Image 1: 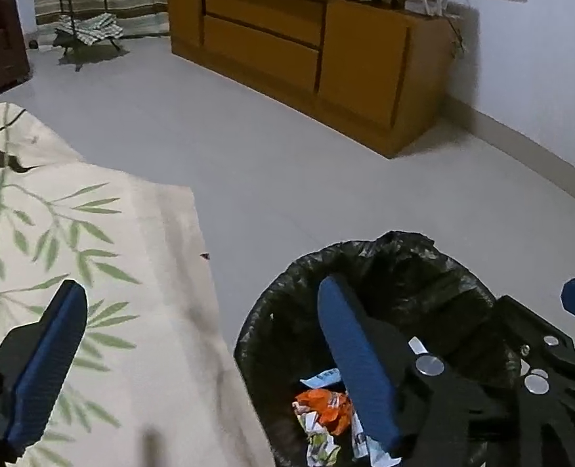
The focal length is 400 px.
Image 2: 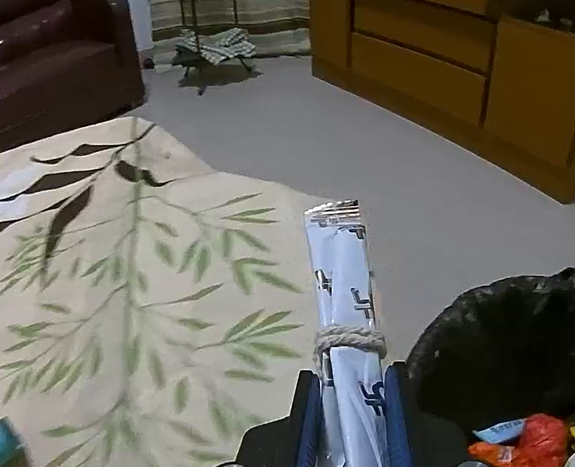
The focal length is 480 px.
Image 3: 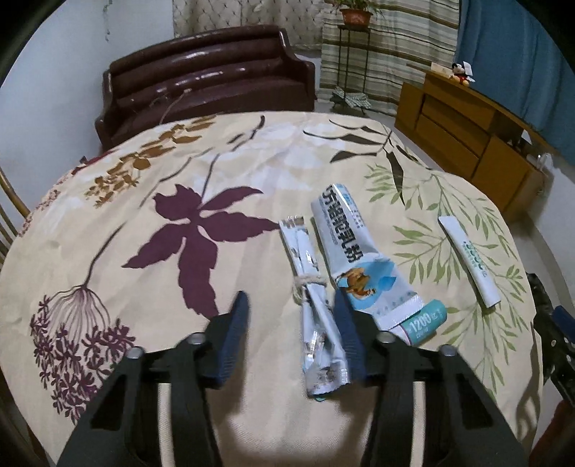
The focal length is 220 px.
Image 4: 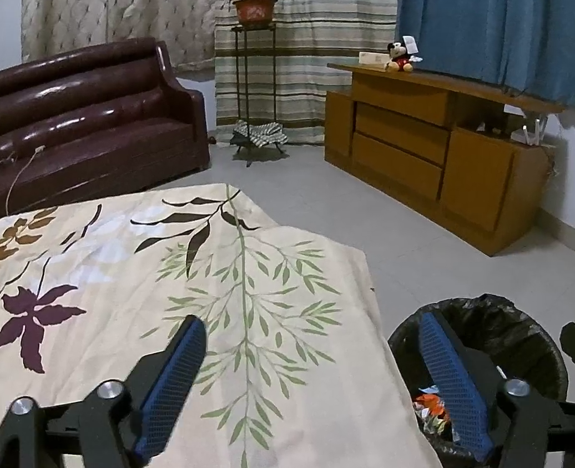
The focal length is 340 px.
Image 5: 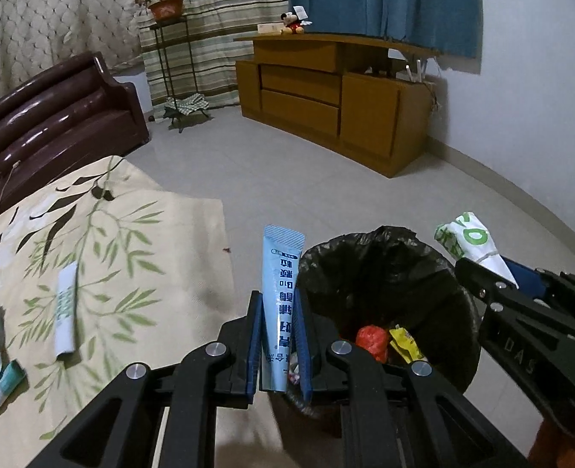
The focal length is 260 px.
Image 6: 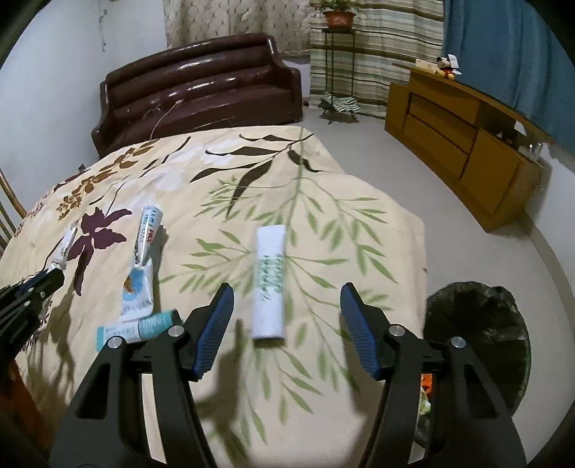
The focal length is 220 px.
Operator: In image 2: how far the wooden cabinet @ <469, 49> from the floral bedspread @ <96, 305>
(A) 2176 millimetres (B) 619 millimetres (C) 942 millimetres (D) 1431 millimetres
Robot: D
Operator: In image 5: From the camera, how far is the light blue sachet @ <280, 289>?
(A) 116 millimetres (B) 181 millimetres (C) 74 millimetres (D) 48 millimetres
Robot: A
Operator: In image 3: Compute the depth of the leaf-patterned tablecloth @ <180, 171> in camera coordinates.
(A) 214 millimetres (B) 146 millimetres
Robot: A
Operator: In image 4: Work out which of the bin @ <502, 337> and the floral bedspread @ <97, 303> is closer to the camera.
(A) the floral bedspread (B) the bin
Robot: A
